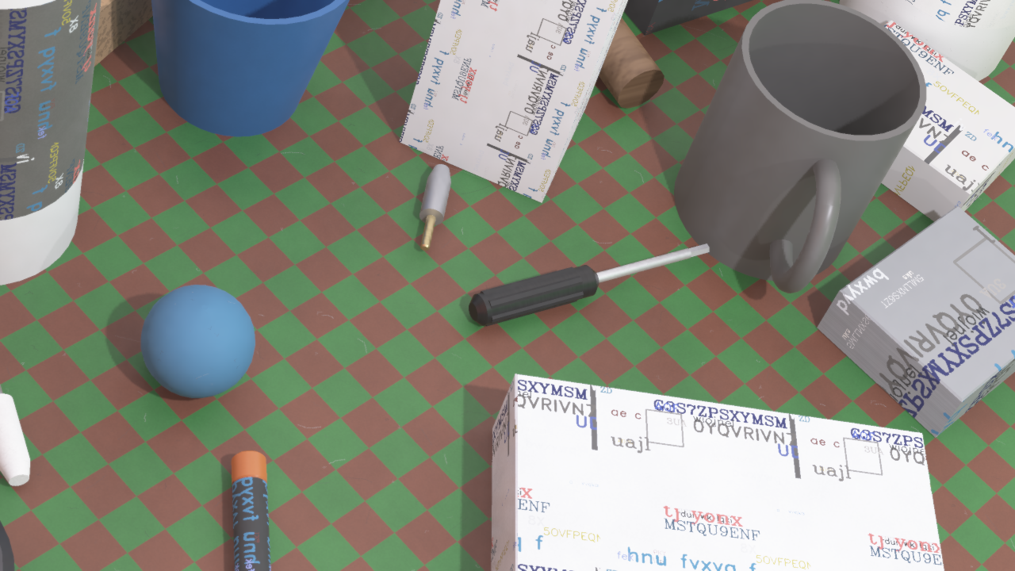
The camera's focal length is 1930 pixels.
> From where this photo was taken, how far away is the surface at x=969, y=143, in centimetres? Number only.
89.6
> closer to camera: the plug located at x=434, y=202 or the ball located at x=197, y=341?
ball
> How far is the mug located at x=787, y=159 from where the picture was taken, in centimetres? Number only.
79.5
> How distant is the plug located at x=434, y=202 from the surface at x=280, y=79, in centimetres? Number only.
8.3
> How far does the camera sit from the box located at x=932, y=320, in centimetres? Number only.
82.0
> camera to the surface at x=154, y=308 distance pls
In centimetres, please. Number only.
72.3
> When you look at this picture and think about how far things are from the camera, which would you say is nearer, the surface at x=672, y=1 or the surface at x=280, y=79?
surface at x=280, y=79
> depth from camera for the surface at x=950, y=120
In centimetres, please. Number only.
90.3
